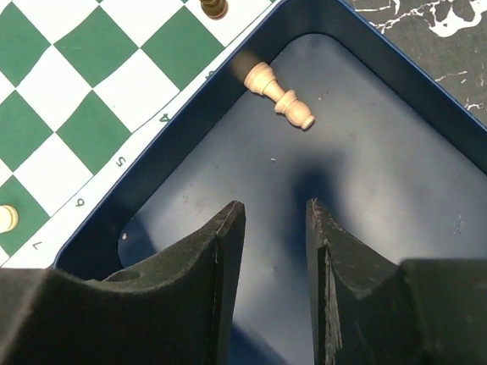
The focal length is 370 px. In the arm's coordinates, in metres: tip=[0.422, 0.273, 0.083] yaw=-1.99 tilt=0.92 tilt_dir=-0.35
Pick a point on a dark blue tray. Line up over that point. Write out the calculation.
Dark blue tray: pixel (419, 180)
Spot straight below the gripper: (285, 200)
Gap right in the image ≈ 0.075 m
Gap up in the image ≈ 0.011 m
Image right, in the arm's axes = (cos(yaw), sin(yaw)) = (cos(-1.99), sin(-1.99)) = (-0.407, -0.913)
Image up, in the arm's axes = (-sin(yaw), cos(yaw)) = (0.913, -0.407)
Move = gap right × image right + gap up × image up = 0.075 × (-0.407, -0.913) + 0.011 × (0.913, -0.407) = (-0.020, -0.073) m
New position = tip + move = (0.422, 0.273) + (-0.020, -0.073) = (0.402, 0.200) m
Distance to move = √((-0.020)² + (-0.073)²) = 0.076 m
Lined up before the move (within 0.02 m)? 0.076 ≥ 0.02, so no
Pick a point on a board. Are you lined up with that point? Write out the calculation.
Board: pixel (80, 47)
Spot straight below the gripper: (285, 200)
Gap right in the image ≈ -0.123 m
Gap up in the image ≈ 0.092 m
Image right, in the arm's axes = (cos(yaw), sin(yaw)) = (cos(-1.99), sin(-1.99)) = (-0.407, -0.913)
Image up, in the arm's axes = (-sin(yaw), cos(yaw)) = (0.913, -0.407)
Move = gap right × image right + gap up × image up = -0.123 × (-0.407, -0.913) + 0.092 × (0.913, -0.407) = (0.134, 0.075) m
New position = tip + move = (0.422, 0.273) + (0.134, 0.075) = (0.556, 0.348) m
Distance to move = √(0.134² + 0.075²) = 0.154 m
Lined up (within 0.02 m)? 0.154 ≥ 0.02, so no
